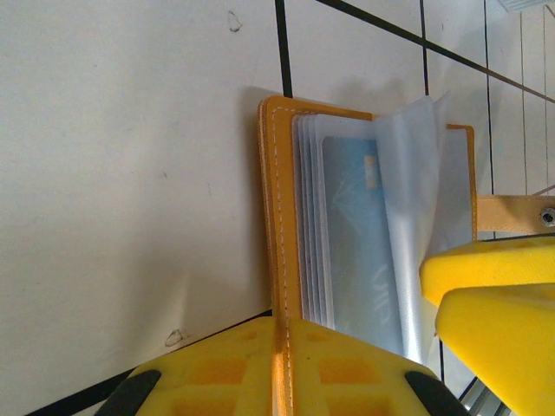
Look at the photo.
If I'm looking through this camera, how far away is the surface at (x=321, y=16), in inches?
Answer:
4.6 in
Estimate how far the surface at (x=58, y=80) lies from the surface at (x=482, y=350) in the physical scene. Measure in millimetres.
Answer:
116 mm
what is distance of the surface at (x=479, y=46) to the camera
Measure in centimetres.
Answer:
22.6 cm
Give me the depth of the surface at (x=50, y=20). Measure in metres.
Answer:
0.063 m
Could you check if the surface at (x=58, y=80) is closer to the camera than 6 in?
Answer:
yes
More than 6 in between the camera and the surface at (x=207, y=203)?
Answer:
no
